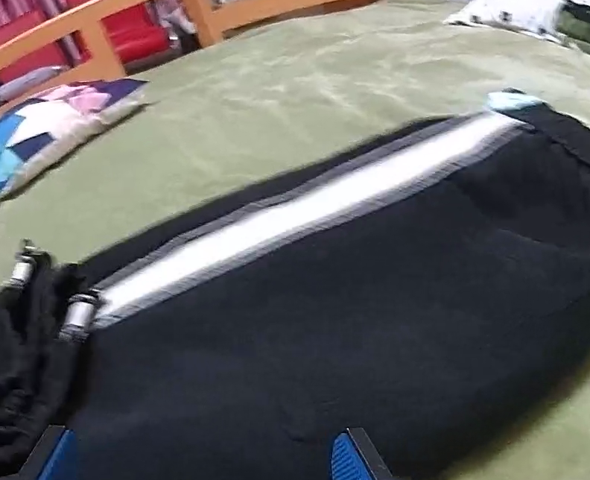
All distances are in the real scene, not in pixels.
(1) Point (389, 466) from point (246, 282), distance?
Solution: Roughly 15.4 centimetres.
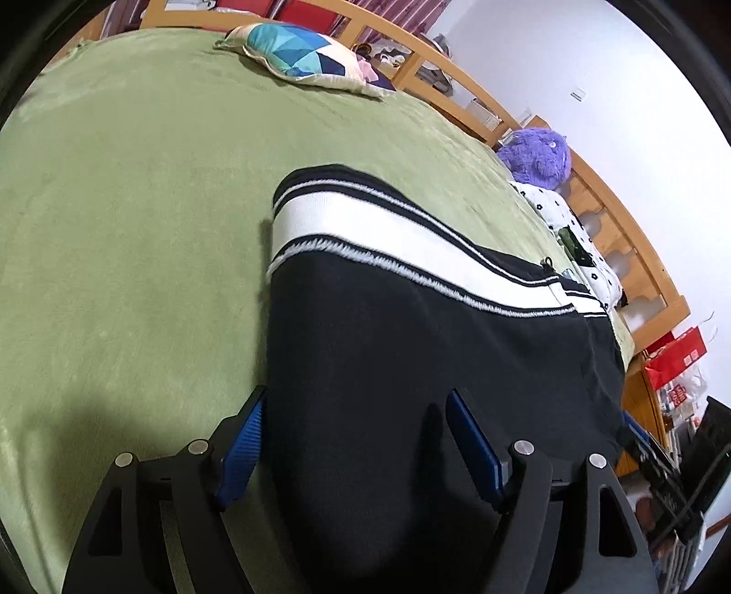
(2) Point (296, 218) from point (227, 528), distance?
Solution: Roughly 13.0 centimetres.
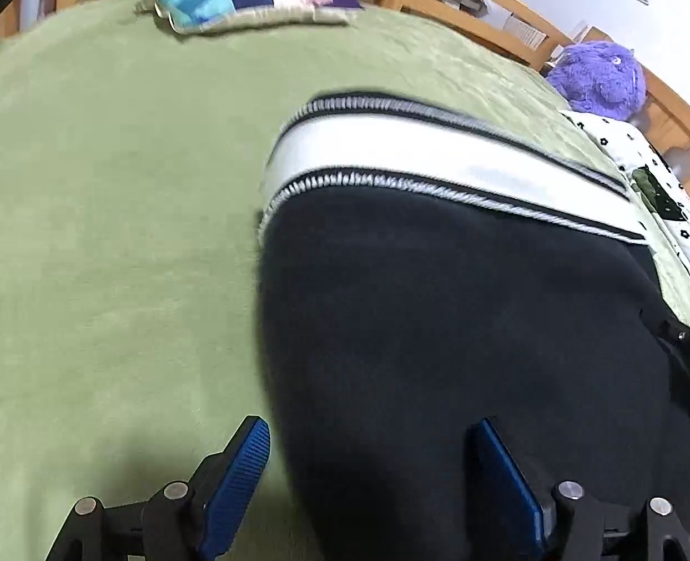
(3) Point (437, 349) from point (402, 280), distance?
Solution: Roughly 2.8 centimetres.
